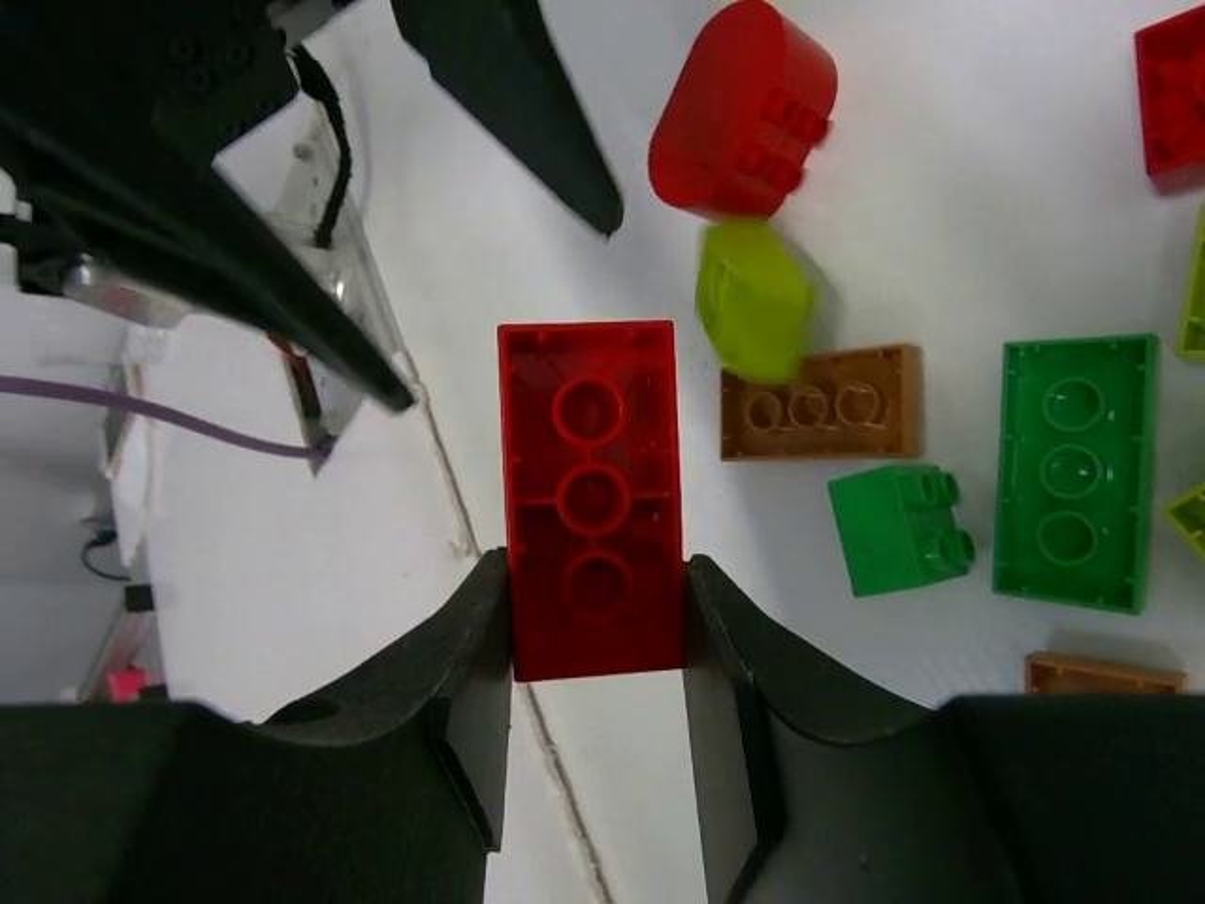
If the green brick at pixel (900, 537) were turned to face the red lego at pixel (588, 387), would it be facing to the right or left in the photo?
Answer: left
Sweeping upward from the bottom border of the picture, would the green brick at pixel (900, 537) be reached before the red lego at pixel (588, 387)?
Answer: yes
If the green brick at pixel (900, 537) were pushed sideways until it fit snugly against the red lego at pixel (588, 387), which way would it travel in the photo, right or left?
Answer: left
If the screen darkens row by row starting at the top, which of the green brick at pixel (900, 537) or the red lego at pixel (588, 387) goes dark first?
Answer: the red lego
